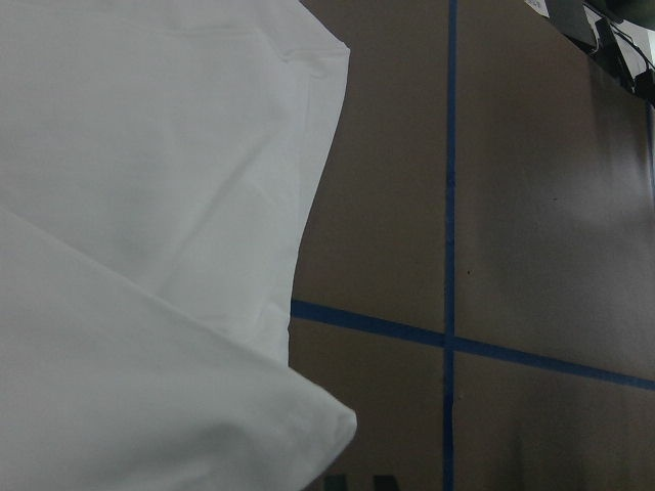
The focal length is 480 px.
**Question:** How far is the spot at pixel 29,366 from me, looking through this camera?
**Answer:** Depth: 0.185 m.

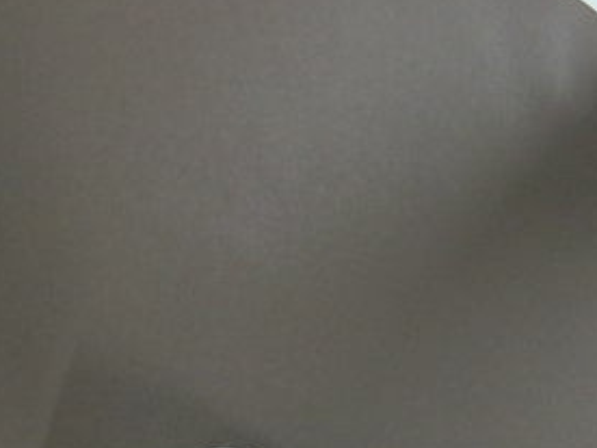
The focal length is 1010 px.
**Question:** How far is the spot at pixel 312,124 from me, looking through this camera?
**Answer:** Depth: 0.310 m.

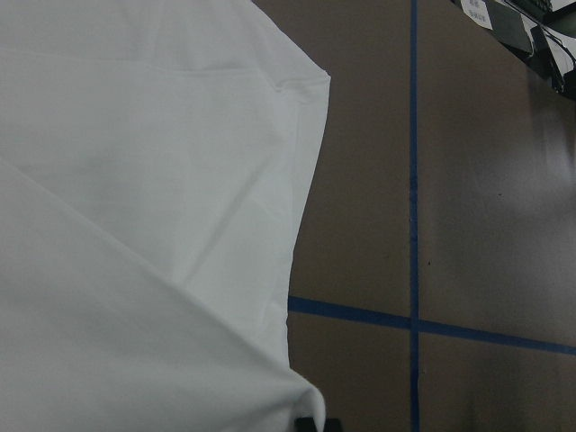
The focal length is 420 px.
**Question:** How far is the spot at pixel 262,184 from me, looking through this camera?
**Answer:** Depth: 0.291 m.

